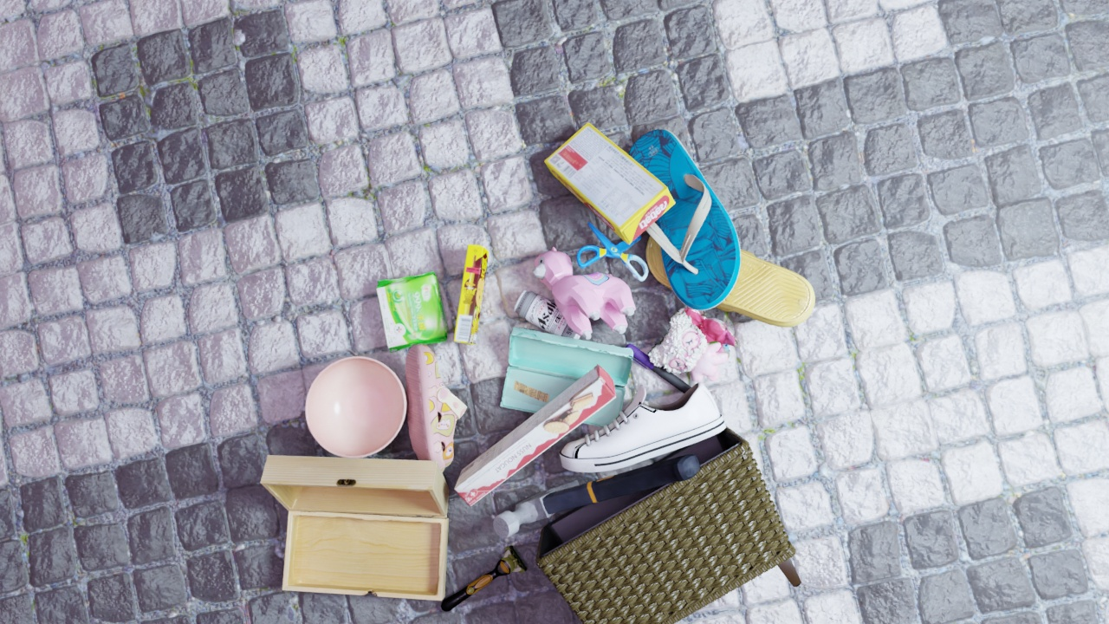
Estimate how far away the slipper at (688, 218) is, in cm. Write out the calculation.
Edges: (657, 129), (711, 308)
Actual span parallel to the image plane ≈ 27.2 cm
Span in the image = sqrt((711 - 657)^2 + (308 - 129)^2) = 187 px
Focal length ≈ 800 px
Distance from the camera = focal length * actual span / span in the image = 800 * 27.2 / 187 = 116.4 cm
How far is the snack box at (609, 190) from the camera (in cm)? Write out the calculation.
Edges: (566, 141), (655, 222)
Actual span parallel to the image plane ≈ 17.7 cm
Span in the image = sqrt((655 - 566)^2 + (222 - 141)^2) = 120 px
Distance from the camera = focal length * actual span / span in the image = 800 * 17.7 / 120 = 118.0 cm
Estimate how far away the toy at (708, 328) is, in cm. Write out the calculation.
Edges: (681, 310), (734, 345)
Actual span parallel to the image plane ≈ 9.5 cm
Span in the image = sqrt((734 - 681)^2 + (345 - 310)^2) = 64 px
Distance from the camera = focal length * actual span / span in the image = 800 * 9.5 / 64 = 118.8 cm
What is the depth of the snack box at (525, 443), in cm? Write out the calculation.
Edges: (458, 495), (610, 378)
Actual span parallel to the image plane ≈ 28.1 cm
Span in the image = sqrt((610 - 458)^2 + (495 - 378)^2) = 192 px
Distance from the camera = focal length * actual span / span in the image = 800 * 28.1 / 192 = 117.1 cm
